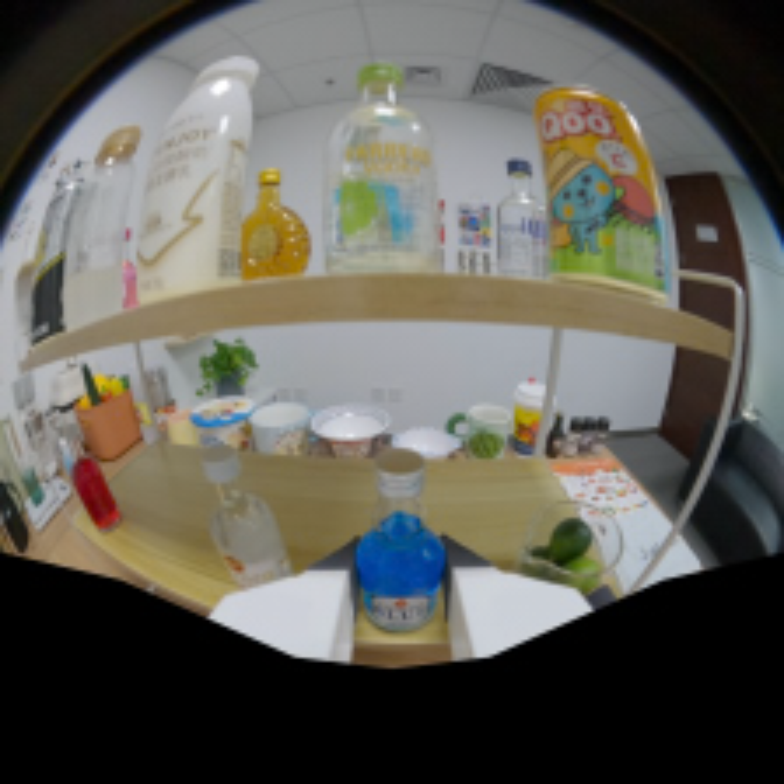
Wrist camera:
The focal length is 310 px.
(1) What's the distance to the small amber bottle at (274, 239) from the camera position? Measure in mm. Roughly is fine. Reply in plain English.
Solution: Around 179 mm.
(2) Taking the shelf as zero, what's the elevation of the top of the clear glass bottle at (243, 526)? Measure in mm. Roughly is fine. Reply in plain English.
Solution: Its top is 98 mm up.
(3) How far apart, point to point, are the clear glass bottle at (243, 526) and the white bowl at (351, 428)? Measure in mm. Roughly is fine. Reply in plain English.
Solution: Roughly 425 mm.
